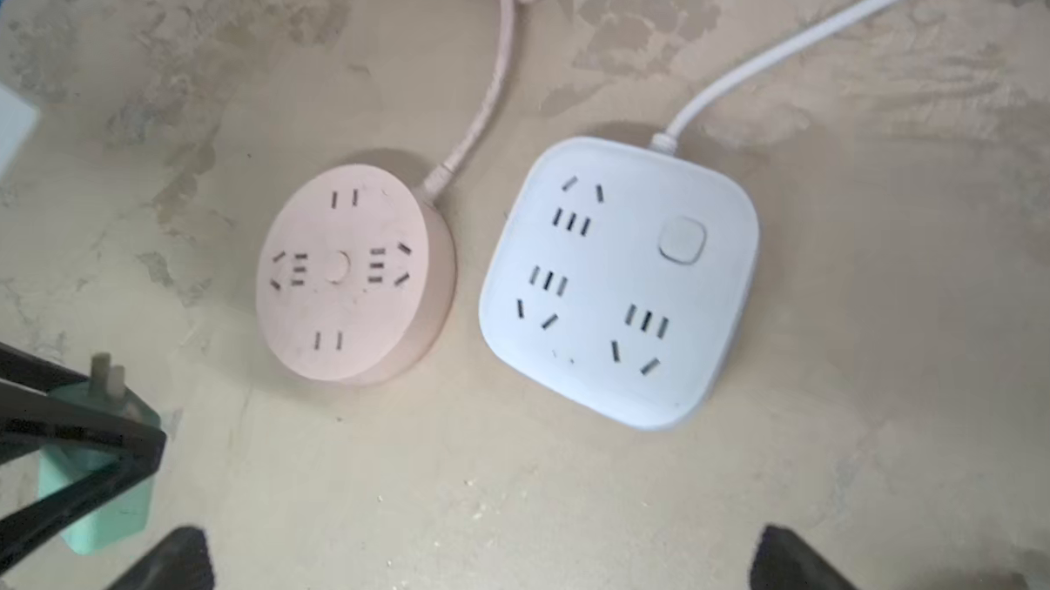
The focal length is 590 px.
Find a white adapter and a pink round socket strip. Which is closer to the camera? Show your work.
White adapter: pixel (628, 248), depth: about 23.1 cm
Pink round socket strip: pixel (355, 284), depth: about 27.6 cm
Compare the depths: 23.1 < 27.6
Closer: white adapter
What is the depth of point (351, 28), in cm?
36.4
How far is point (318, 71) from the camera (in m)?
0.366
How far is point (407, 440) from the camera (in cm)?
27.8
